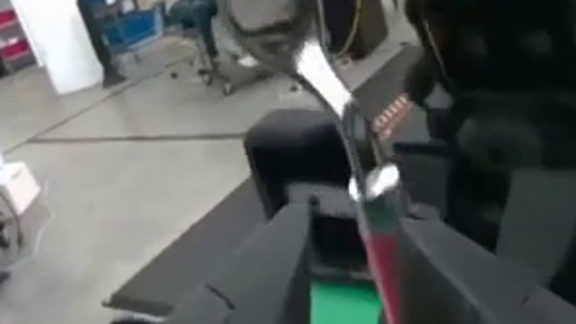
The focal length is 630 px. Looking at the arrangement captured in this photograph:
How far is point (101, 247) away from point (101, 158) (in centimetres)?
129.3

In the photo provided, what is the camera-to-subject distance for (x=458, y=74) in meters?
0.18

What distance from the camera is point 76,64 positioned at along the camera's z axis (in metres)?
5.84

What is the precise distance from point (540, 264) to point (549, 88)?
4.9 centimetres

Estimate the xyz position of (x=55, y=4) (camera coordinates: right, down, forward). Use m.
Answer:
(-2.117, -1.431, 5.639)

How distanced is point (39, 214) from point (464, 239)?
3.81 m

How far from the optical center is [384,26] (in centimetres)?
445.7

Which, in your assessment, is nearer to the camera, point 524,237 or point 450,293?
point 450,293

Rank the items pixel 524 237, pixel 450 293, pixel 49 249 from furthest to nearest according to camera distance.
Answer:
pixel 49 249, pixel 524 237, pixel 450 293

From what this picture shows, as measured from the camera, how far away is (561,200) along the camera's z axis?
156 millimetres

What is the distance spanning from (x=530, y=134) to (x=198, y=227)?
105.01 inches

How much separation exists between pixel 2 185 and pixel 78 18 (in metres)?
2.71

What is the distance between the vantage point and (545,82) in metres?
0.17

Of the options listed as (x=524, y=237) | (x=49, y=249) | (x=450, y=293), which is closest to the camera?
(x=450, y=293)

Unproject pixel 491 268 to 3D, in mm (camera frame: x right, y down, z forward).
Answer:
(26, 13, 80)

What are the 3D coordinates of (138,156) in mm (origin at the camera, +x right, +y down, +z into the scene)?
(-934, -41, 3949)

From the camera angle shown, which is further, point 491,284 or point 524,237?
point 524,237

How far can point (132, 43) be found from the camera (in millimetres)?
5953

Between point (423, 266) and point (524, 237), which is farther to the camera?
point (524, 237)

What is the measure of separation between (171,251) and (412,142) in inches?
101.57

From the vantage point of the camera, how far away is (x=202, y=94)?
15.613 ft

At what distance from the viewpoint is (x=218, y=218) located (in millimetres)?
2815

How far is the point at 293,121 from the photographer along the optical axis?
0.22 meters
